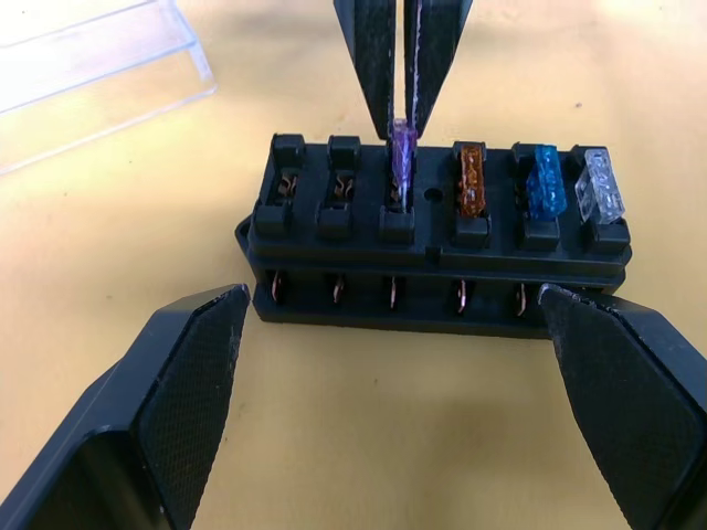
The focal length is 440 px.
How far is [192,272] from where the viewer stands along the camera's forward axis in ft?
0.439

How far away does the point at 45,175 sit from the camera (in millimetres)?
155

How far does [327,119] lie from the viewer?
0.164 meters

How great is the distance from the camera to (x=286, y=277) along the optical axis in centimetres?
11.9

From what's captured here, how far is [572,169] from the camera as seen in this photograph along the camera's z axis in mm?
116

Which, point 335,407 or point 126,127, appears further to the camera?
point 126,127

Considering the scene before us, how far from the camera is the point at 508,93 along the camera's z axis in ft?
0.559

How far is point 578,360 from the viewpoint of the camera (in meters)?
0.086

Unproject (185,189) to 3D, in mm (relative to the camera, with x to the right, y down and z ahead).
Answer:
(-58, -26, 149)

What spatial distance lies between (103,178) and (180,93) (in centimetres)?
4.8

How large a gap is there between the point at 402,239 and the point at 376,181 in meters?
0.021

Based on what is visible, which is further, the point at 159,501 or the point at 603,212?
the point at 603,212

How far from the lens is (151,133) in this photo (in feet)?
0.537

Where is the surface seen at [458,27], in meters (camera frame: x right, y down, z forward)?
(0.021, -0.047, 0.084)

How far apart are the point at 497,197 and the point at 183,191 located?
0.337 feet

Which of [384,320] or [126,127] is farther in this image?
[126,127]

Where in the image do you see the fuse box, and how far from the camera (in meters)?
(442,237), 0.108 meters

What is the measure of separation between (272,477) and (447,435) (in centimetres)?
4.4
